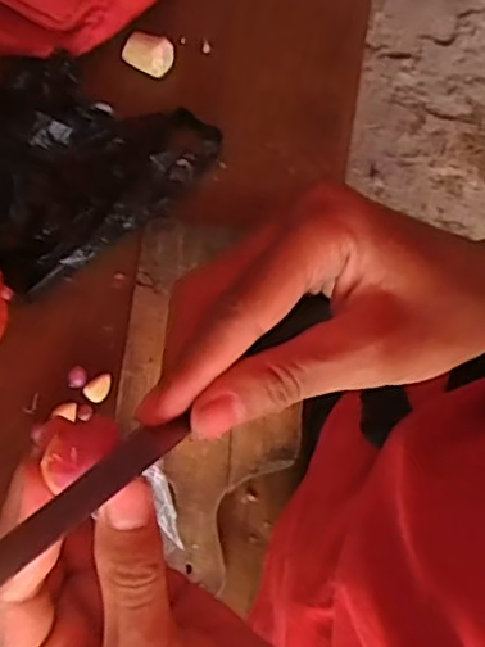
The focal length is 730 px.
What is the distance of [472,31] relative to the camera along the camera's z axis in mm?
1670

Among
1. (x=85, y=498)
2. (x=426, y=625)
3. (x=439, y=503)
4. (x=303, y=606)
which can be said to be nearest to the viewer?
(x=85, y=498)

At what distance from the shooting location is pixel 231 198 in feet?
2.420

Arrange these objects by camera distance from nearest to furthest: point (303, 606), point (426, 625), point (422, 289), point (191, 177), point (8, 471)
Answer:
point (422, 289) → point (426, 625) → point (303, 606) → point (8, 471) → point (191, 177)

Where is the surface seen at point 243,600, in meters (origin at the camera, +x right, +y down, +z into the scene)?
(0.001, 0.240, 0.625)

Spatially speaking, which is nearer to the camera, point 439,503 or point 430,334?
point 430,334

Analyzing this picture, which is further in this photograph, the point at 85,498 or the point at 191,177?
the point at 191,177

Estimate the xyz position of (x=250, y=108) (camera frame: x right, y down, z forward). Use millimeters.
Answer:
(9, -221, 770)

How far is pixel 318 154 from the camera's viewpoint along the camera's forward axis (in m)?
0.761

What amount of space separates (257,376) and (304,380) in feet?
0.049

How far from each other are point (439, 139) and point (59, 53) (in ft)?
3.413

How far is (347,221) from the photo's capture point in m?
0.229

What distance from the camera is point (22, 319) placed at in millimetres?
717

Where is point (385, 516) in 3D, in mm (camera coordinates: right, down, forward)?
(70, 95, 355)

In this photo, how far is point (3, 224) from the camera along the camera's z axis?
703mm

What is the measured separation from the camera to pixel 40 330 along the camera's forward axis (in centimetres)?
71.1

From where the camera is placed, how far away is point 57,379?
690 millimetres

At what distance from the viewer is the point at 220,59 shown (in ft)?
2.593

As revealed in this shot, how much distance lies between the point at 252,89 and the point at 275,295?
1.983 ft

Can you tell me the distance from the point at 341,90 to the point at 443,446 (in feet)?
1.688

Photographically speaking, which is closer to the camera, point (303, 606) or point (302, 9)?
point (303, 606)

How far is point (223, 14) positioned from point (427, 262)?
0.642 metres

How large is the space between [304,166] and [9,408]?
377mm
